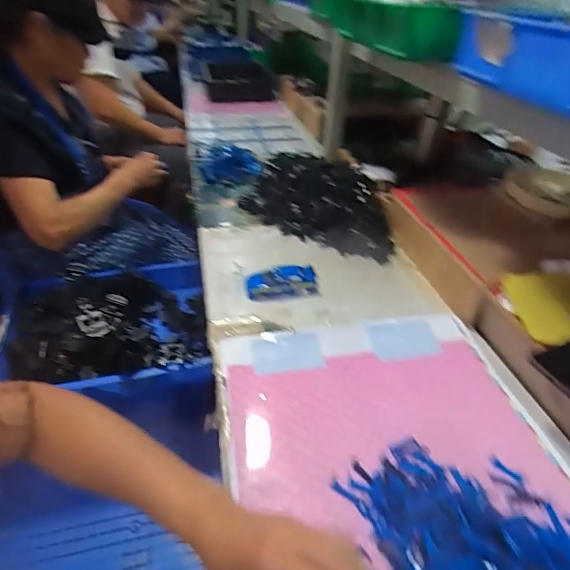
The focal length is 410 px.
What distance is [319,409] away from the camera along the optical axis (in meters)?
0.559

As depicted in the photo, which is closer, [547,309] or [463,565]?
[463,565]

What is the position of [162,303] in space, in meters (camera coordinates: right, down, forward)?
(-0.322, 0.048, 1.070)

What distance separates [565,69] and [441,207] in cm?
44.2

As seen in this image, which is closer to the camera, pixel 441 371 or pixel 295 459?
pixel 295 459

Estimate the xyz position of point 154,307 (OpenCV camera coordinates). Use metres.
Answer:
(-0.340, 0.059, 1.060)

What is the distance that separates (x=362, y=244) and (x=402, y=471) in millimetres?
506

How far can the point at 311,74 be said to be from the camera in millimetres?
2338

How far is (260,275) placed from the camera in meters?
0.752

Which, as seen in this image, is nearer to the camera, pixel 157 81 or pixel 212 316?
pixel 212 316

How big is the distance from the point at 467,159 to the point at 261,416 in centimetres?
86.6

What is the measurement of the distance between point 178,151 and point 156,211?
0.518 m

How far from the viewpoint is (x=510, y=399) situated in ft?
1.902

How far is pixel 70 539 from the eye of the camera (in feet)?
2.721

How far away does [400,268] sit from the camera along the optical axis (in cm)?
83.0

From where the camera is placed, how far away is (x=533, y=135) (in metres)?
0.540

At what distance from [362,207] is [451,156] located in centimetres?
31.4

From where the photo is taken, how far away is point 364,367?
0.619 metres

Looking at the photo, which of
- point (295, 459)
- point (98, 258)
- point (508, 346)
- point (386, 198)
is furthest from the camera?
point (98, 258)

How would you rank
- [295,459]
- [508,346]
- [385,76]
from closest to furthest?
[295,459] < [508,346] < [385,76]

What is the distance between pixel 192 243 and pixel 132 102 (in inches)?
47.31

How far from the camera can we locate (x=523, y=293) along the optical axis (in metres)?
0.636

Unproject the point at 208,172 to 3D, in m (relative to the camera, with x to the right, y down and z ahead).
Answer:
(-0.219, -0.321, 1.164)
